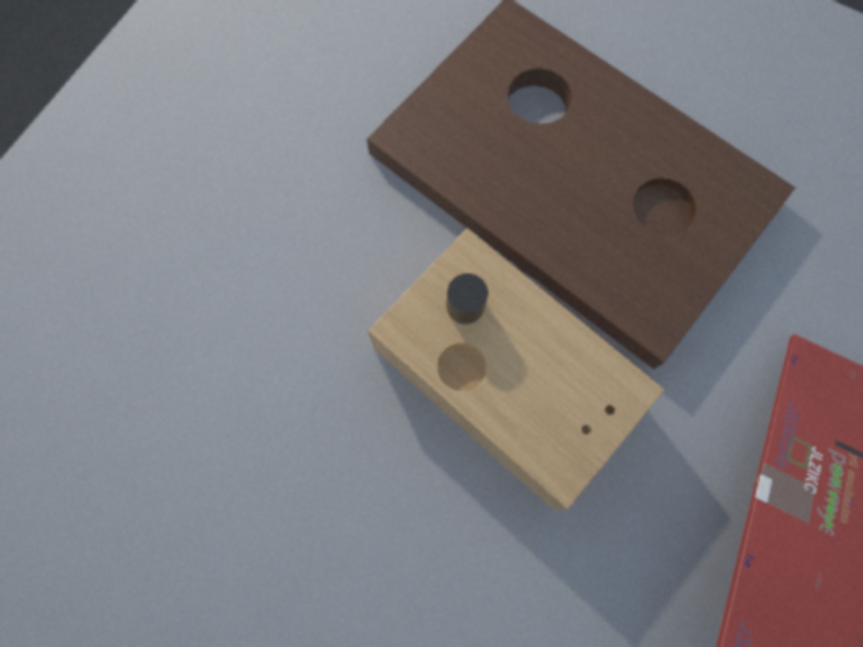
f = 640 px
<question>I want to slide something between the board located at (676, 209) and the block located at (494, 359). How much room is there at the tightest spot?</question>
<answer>About 13 millimetres</answer>
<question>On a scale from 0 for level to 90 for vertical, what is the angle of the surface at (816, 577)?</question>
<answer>About 15°</answer>
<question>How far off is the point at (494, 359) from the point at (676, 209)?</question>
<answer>About 141 millimetres</answer>
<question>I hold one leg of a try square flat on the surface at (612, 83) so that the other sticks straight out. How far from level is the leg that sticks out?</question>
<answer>About 90°</answer>
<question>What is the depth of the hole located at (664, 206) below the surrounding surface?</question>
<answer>About 7 millimetres</answer>
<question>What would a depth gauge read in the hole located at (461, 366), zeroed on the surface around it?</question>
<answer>About 10 millimetres</answer>
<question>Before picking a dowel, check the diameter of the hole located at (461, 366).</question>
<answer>About 23 millimetres</answer>
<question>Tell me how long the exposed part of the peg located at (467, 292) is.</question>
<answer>About 19 millimetres</answer>
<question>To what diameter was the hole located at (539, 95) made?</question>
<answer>About 36 millimetres</answer>
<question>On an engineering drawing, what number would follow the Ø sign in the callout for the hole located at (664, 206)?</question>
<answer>About 34 millimetres</answer>
